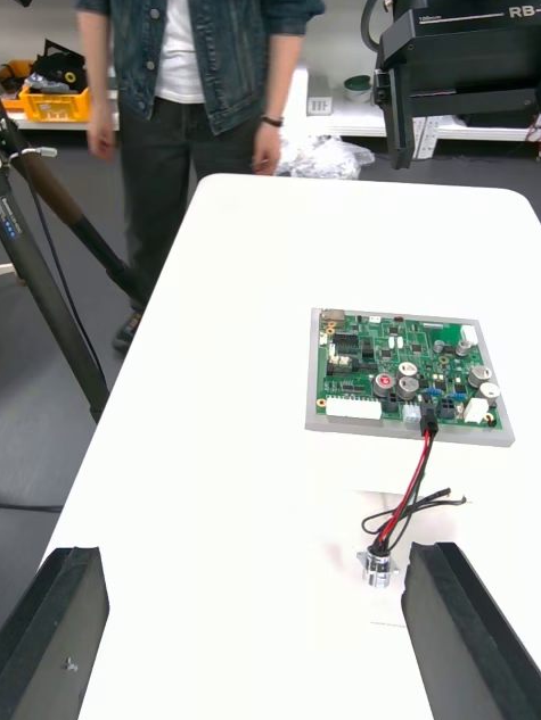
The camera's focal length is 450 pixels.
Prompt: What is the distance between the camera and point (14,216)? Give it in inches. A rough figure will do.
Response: 24

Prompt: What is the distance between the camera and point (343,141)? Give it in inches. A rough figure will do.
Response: 109

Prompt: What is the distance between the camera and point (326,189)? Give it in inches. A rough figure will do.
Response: 40

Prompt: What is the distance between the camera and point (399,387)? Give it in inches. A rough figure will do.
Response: 18

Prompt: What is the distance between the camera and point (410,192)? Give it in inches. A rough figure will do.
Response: 40

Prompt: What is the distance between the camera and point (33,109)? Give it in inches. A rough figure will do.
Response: 101

